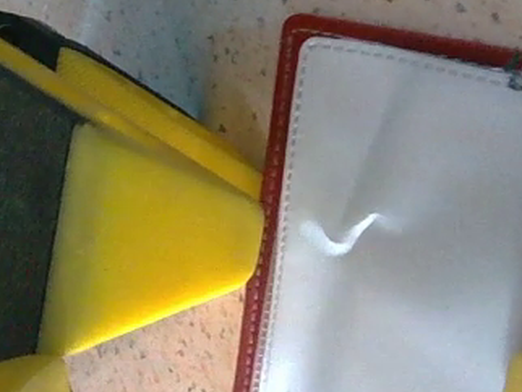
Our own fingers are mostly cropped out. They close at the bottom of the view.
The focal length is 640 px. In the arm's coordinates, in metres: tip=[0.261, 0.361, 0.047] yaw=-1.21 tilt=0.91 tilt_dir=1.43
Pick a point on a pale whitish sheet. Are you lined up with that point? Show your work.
Pale whitish sheet: pixel (467, 305)
Spot straight below the gripper: (433, 325)
Error right in the picture ≈ 0.006 m
Error up in the picture ≈ 0.005 m
Picture right, in the arm's axes = (cos(yaw), sin(yaw)) = (cos(-1.21), sin(-1.21)) = (0.353, -0.936)
Picture up, in the arm's axes = (-sin(yaw), cos(yaw)) = (0.936, 0.353)
Move = error right × picture right + error up × picture up = 0.006 × (0.353, -0.936) + 0.005 × (0.936, 0.353) = (0.007, -0.004) m
Goal = tip + move = (0.261, 0.361) + (0.007, -0.004) = (0.268, 0.357) m
Length of the move = √(0.007² + (-0.004)²) = 0.008 m
Lined up (within 0.02 m)? 0.008 < 0.02, so yes
